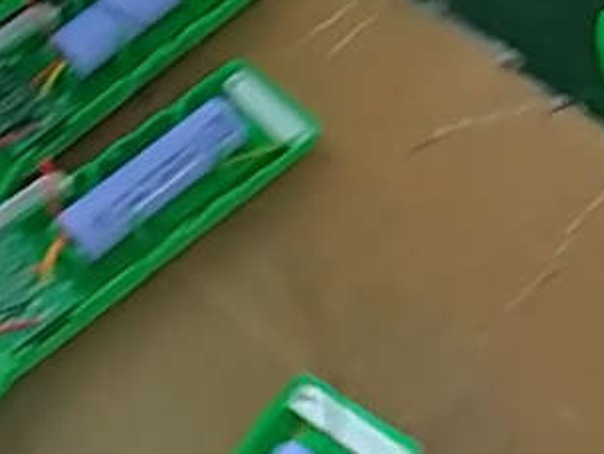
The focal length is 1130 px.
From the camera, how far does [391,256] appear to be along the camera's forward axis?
369 mm

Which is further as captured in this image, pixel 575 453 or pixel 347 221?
pixel 347 221

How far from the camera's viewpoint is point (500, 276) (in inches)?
14.42

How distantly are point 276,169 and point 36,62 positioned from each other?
0.087 metres

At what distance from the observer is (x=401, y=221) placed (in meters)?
0.374

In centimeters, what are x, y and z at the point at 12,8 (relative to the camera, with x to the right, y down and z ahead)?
(-9.4, -7.1, 36.2)

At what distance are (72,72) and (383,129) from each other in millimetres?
107

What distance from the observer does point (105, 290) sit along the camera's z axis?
1.123 ft

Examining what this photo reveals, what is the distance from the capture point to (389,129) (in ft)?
1.271

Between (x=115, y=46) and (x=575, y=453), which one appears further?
(x=115, y=46)

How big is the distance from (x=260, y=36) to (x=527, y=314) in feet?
0.449

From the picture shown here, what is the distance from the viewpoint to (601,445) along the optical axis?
339 millimetres

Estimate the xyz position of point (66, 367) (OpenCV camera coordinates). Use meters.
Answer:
(-0.074, 0.044, 0.354)

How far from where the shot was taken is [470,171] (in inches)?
15.00

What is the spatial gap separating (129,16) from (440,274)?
13.5cm

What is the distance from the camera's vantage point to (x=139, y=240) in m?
0.346

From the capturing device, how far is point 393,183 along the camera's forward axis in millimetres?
379

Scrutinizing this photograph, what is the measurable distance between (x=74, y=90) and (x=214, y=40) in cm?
5.9

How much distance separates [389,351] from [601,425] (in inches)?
2.62

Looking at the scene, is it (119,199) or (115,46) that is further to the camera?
(115,46)

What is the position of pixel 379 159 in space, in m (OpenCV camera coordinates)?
(0.026, -0.023, 0.383)
